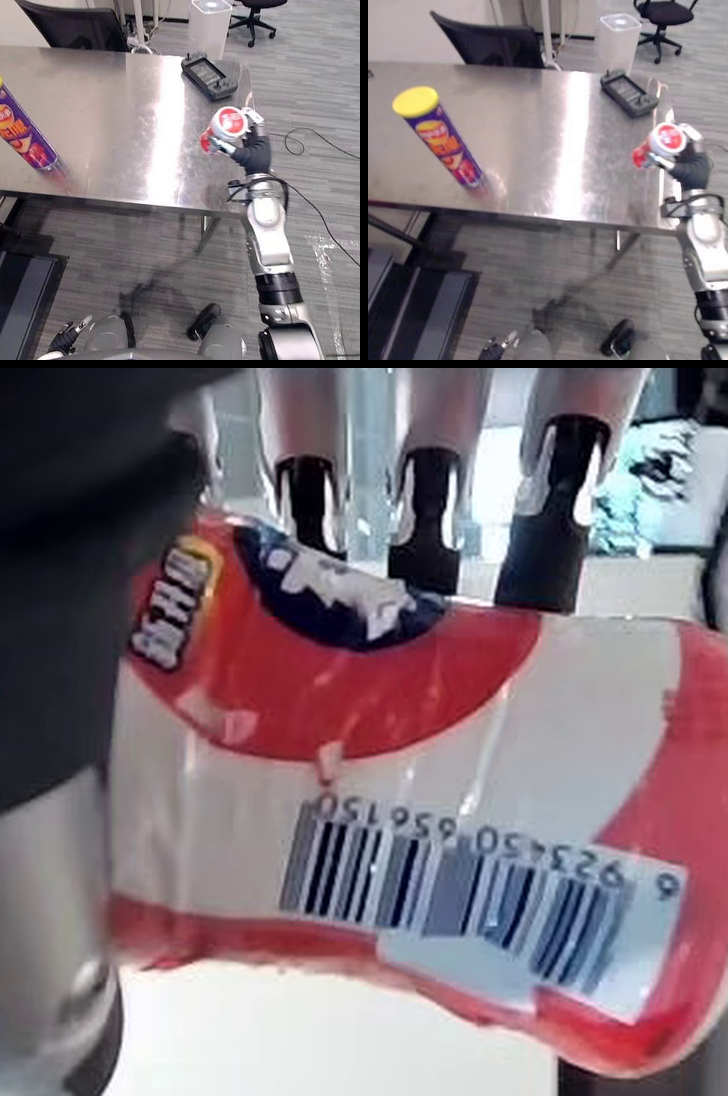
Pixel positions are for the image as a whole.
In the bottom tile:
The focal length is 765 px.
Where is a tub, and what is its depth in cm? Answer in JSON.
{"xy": [442, 820], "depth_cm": 10.0}
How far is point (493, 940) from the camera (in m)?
0.10
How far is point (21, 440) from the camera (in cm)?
5.0
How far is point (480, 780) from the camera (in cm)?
10.1
